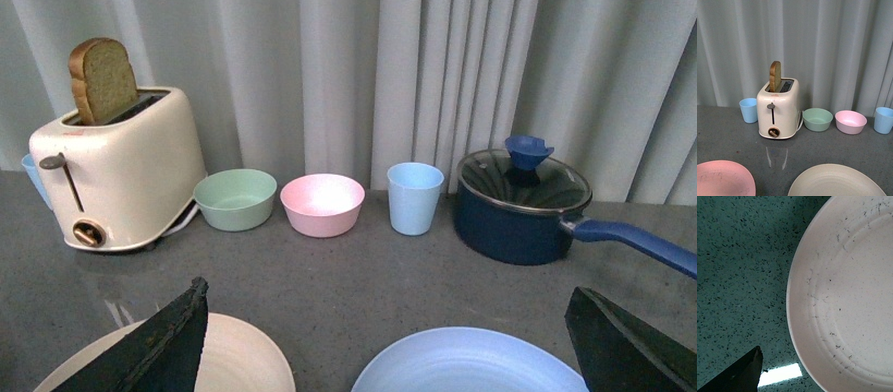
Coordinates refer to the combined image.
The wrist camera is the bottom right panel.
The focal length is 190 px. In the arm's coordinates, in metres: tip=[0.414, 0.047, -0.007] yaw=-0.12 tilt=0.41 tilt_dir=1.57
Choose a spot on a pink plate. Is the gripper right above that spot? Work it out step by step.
Pink plate: at (890, 306)
Where the gripper would land: (836, 325)
Error right in the picture ≈ 0.051 m
Error up in the picture ≈ 0.020 m
Picture right, in the arm's axes = (cos(yaw), sin(yaw)) = (cos(-0.12), sin(-0.12)) = (0.993, -0.120)
Picture up, in the arm's axes = (-sin(yaw), cos(yaw)) = (0.120, 0.993)
Move = error right × picture right + error up × picture up = 0.051 × (0.993, -0.120) + 0.020 × (0.120, 0.993) = (0.053, 0.014) m
New position = tip + move = (0.414, 0.047) + (0.053, 0.014) = (0.467, 0.061) m
Distance to move = √(0.053² + 0.014²) = 0.055 m
Lined up (within 0.02 m)? 0.055 ≥ 0.02, so no
